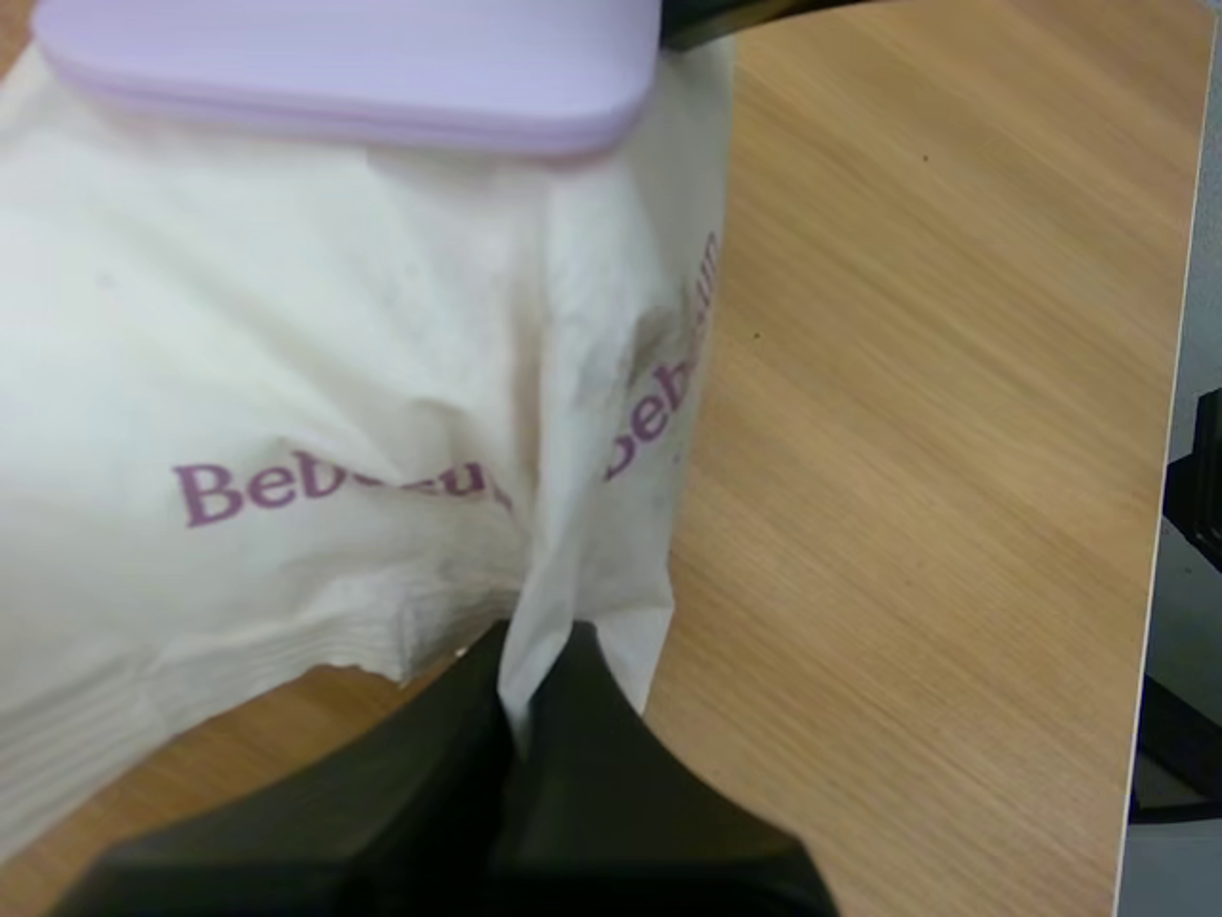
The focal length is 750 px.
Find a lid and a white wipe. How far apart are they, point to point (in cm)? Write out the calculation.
Lid: pixel (485, 75), depth ~ 8.0 cm
White wipe: pixel (346, 405), depth ~ 8.9 cm
Difference across the image ~ 4.0 cm
Depth difference = 8.9 - 8.0 = 0.9 cm
Total distance = sqrt(difference across the image**2 + depth difference**2) = sqrt(4.0**2 + 0.9**2) = 4.1 cm
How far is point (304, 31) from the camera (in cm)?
7.9
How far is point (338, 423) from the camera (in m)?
0.09
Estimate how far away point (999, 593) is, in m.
0.20
